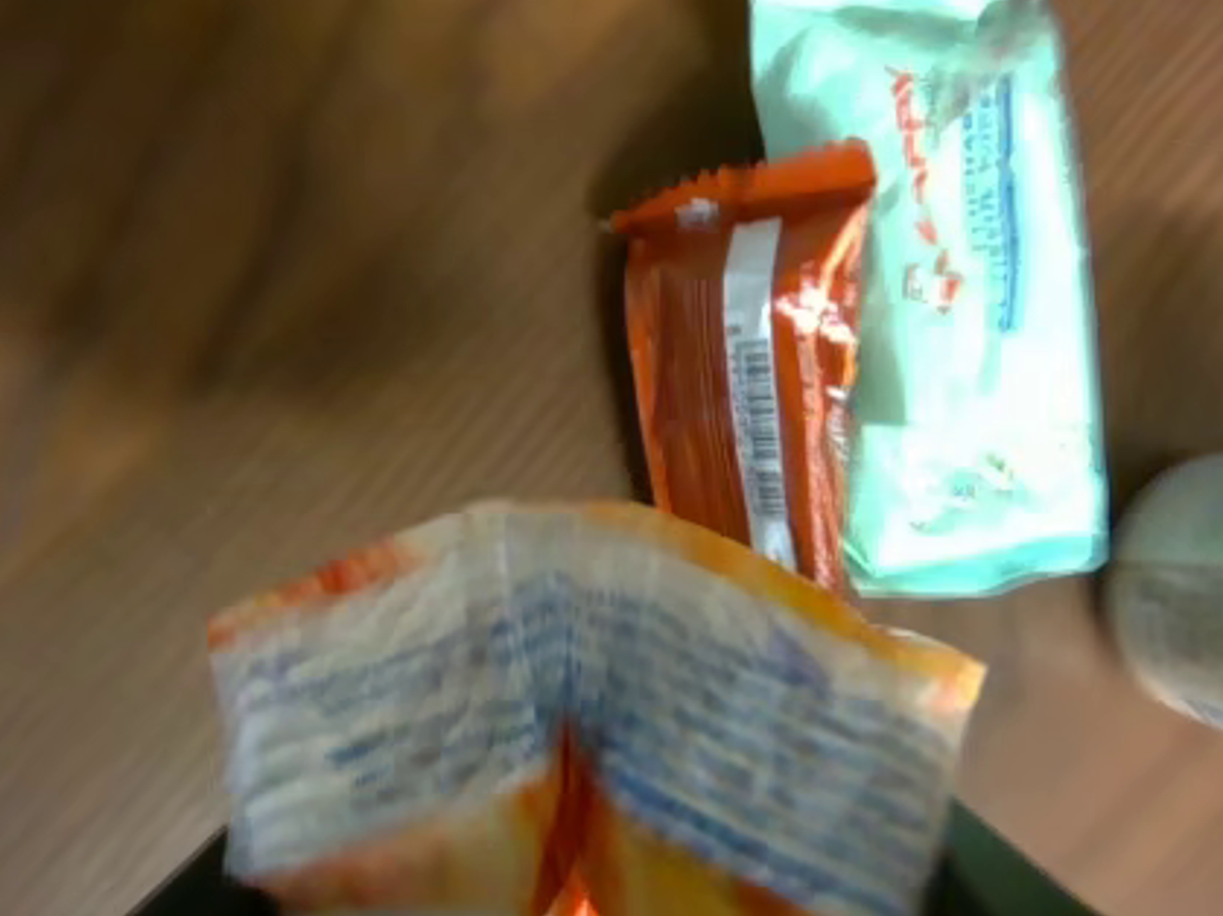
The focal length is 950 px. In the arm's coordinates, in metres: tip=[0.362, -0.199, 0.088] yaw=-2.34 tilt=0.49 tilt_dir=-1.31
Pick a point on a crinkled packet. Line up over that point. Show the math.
Crinkled packet: at (713, 774)
Where the gripper would land: (570, 822)
Gap right in the image ≈ 0.003 m
Gap up in the image ≈ 0.014 m
Image right, in the arm's axes = (cos(yaw), sin(yaw)) = (cos(-2.34), sin(-2.34)) = (-0.696, -0.718)
Image up, in the arm's axes = (-sin(yaw), cos(yaw)) = (0.718, -0.696)
Move = gap right × image right + gap up × image up = 0.003 × (-0.696, -0.718) + 0.014 × (0.718, -0.696) = (0.008, -0.012) m
Target = tip + move = (0.362, -0.199) + (0.008, -0.012) = (0.370, -0.211) m
Length of the move = √(0.008² + (-0.012)²) = 0.014 m
Lined up already (within 0.02 m)? 0.014 < 0.02, so yes
